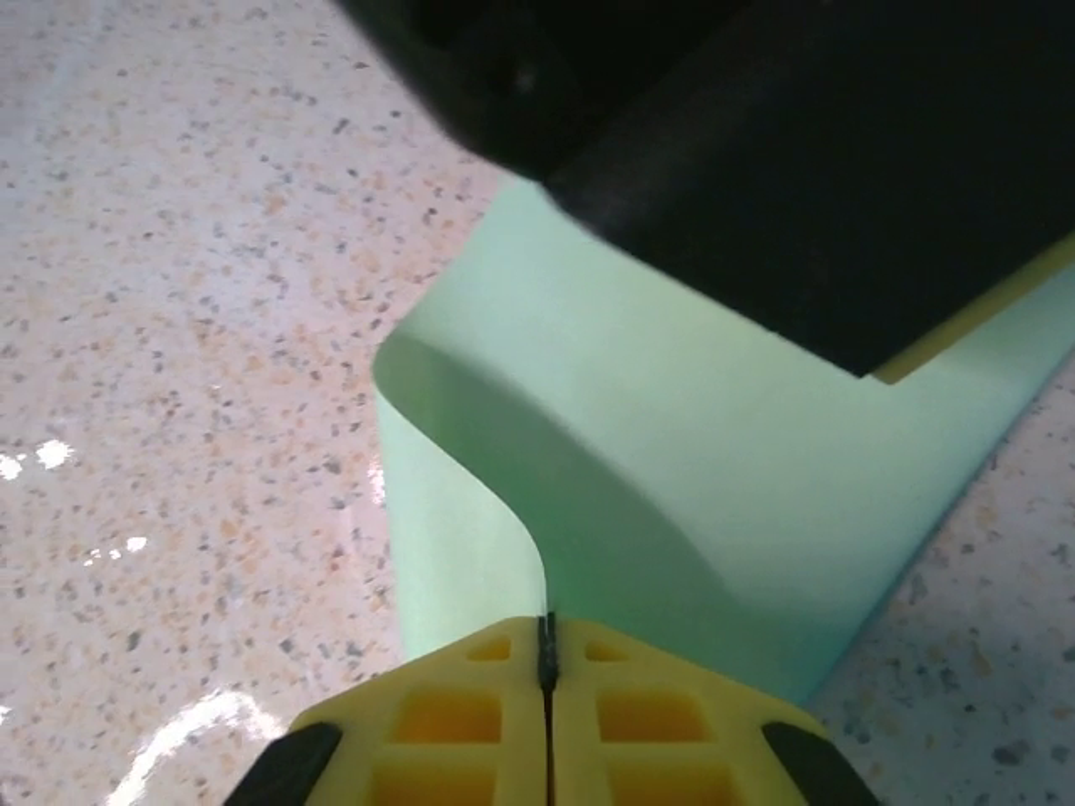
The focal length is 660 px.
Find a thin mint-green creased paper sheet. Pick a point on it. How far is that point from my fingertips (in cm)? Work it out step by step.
Where the fingertips would meet: pixel (549, 654), depth ≈ 9.3 cm
Thin mint-green creased paper sheet: pixel (617, 454), depth ≈ 11.3 cm
Ahead = object depth - fingertip depth = 11.3 - 9.3 = 2.0 cm
Right of the fingertips ≈ 1.2 cm
Down from the fingertips ≈ -2.7 cm
Total distance = sqrt(ahead^2 + right^2 + down^2) = sqrt(2.0^2 + 1.2^2 + (-2.7)^2) = 3.6 cm
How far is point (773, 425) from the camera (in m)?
0.104
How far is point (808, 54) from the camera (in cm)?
4.1
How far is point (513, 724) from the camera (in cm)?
6.4
